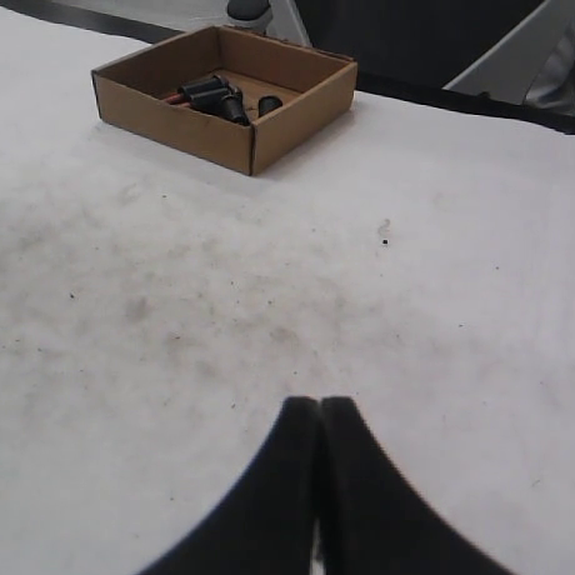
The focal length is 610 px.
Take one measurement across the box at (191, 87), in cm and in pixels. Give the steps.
Physical size: about 17.8 cm
Edges: (105, 65), (326, 123)
Size in pixels = sqrt((326 - 105)^2 + (123 - 65)^2) = 228 px
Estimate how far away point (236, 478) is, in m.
0.256
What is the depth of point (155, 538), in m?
0.234
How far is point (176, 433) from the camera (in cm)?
27.0
